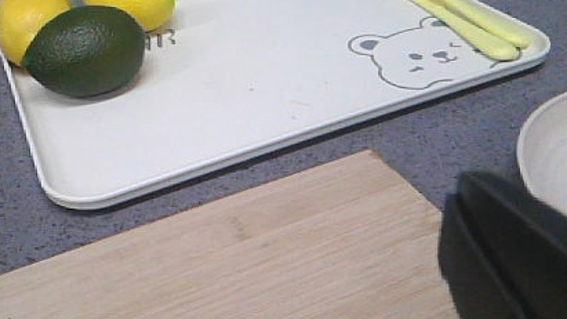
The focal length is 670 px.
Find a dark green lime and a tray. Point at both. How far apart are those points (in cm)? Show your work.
Dark green lime: pixel (86, 53), depth ≈ 46.1 cm
Tray: pixel (273, 57), depth ≈ 52.8 cm
Difference in the image plane ≈ 13.4 cm
Depth difference = 52.8 - 46.1 = 6.7 cm
Total distance = √(difference in the image plane² + depth difference²) = √(13.4² + 6.7²) = 15.0 cm
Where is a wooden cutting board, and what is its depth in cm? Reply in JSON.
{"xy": [289, 301], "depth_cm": 30.4}
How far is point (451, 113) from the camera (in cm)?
44.8
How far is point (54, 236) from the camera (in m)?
0.373
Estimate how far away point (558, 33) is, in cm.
53.3
